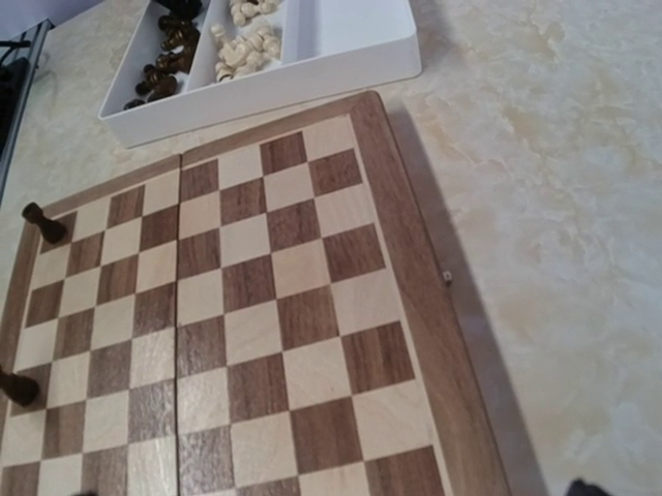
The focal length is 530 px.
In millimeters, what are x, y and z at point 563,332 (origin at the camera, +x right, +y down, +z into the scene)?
(117, 41, 245)

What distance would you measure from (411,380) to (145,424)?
0.443 ft

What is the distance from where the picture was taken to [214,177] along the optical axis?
1.121 feet

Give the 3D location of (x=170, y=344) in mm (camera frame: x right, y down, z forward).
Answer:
(-84, 52, 276)

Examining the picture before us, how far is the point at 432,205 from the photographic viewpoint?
0.31 m

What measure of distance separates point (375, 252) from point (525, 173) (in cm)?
11.1

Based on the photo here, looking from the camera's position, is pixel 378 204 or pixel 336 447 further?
pixel 378 204

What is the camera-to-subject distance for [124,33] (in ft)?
1.90

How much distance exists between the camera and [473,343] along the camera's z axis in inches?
10.08

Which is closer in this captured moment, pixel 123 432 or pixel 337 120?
pixel 123 432

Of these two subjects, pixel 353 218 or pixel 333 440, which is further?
pixel 353 218

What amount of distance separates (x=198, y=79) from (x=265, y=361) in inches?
11.01

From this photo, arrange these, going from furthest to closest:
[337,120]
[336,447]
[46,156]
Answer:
[46,156] > [337,120] > [336,447]

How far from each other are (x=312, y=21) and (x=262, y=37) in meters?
0.05

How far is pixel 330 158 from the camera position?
1.054ft

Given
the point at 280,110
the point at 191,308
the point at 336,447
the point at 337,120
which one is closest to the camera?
the point at 336,447

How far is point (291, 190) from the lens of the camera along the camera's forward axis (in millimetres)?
315

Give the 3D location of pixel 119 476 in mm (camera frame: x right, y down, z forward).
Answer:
(-102, 113, 239)

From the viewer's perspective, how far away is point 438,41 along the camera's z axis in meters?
0.40

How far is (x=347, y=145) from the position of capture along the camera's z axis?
0.32 meters

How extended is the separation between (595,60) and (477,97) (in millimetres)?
94

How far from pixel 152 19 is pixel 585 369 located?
513mm

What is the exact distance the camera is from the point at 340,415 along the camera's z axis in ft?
0.75
